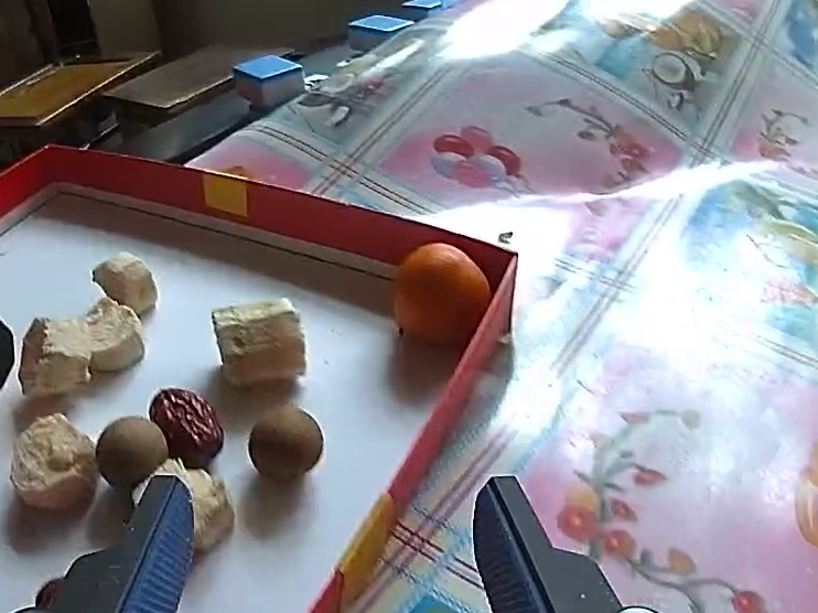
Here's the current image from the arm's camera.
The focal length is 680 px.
> Drag the red-rimmed white tray at <20, 244> horizontally toward the nearest side edge of the frame. Which of its sides is at the back, right or left?
right
> To centre the red-rimmed white tray at <20, 244> by extending the frame, which side should I extend, right or left?
left
